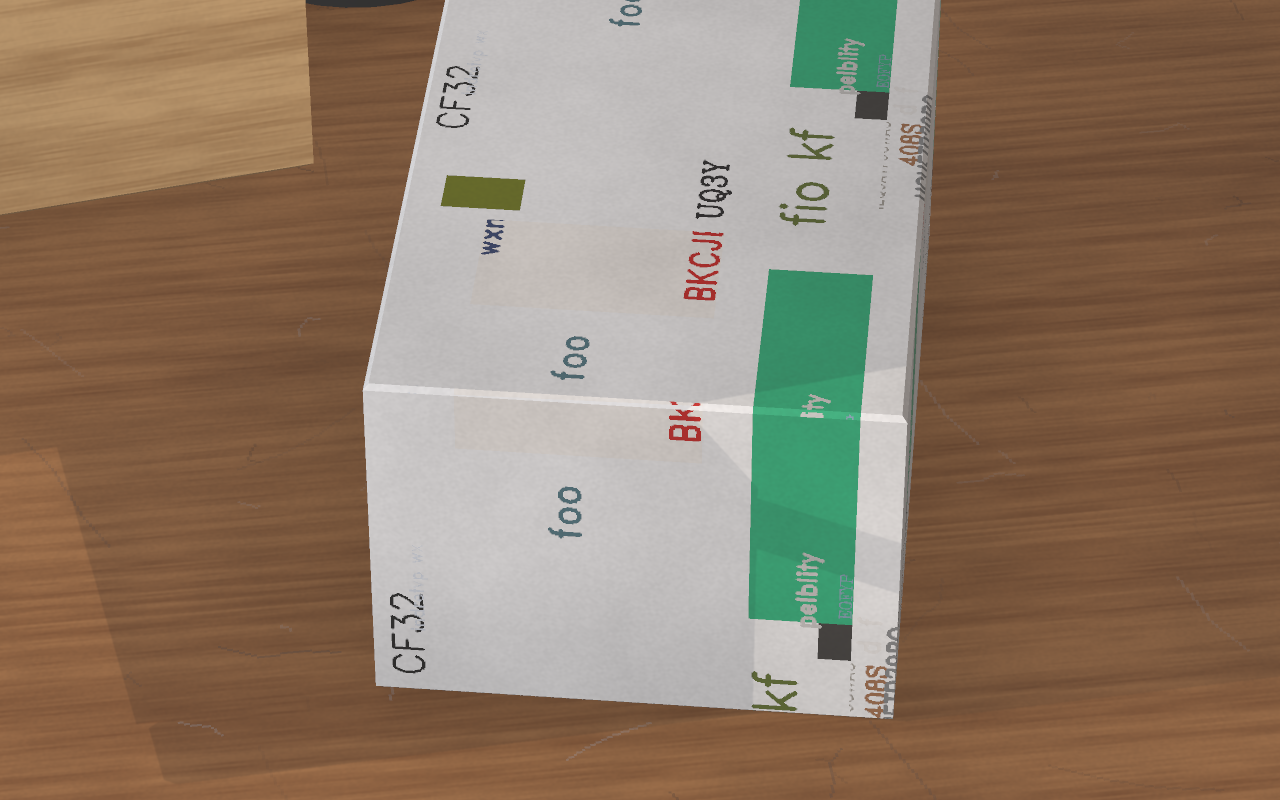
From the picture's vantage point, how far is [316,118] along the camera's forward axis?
89.1 centimetres

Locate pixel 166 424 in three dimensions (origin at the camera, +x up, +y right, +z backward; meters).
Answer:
(-0.004, -0.080, -0.824)

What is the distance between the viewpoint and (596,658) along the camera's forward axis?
766mm

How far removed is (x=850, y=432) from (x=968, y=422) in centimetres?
9.7

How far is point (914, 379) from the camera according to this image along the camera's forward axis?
2.561 feet

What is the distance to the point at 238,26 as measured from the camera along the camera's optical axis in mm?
699

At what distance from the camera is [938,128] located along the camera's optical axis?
889 millimetres

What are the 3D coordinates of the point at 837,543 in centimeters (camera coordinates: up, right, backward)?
(-2.2, 3.0, -74.6)

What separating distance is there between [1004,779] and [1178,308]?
0.122m

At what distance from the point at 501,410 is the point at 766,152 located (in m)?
0.073

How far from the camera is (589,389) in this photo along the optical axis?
2.408 ft

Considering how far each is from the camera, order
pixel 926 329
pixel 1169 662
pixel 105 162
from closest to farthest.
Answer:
1. pixel 105 162
2. pixel 1169 662
3. pixel 926 329

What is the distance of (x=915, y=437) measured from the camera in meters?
0.822

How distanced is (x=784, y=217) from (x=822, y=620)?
0.064 metres

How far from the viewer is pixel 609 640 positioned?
30.03 inches

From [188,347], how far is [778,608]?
136 millimetres

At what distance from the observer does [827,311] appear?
0.748 metres

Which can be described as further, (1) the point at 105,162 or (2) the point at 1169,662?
(2) the point at 1169,662

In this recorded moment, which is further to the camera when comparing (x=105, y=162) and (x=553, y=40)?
(x=553, y=40)

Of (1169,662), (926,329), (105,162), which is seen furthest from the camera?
(926,329)

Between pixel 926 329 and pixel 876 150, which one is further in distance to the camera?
pixel 926 329

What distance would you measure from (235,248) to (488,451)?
0.135m

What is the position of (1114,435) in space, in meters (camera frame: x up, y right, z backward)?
(-0.006, 0.080, -0.822)
